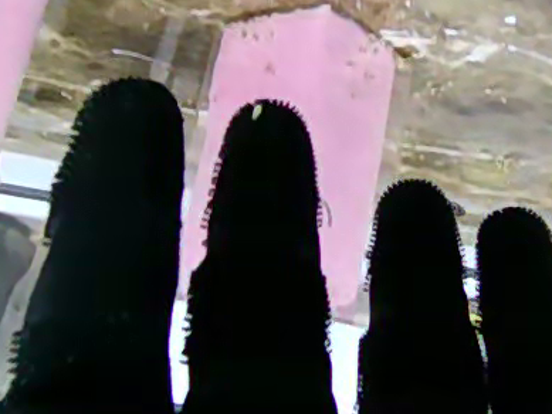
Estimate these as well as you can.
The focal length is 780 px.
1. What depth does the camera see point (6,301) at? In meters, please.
0.556 metres
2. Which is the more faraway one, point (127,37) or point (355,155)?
point (127,37)
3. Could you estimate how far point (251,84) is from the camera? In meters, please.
0.279 metres
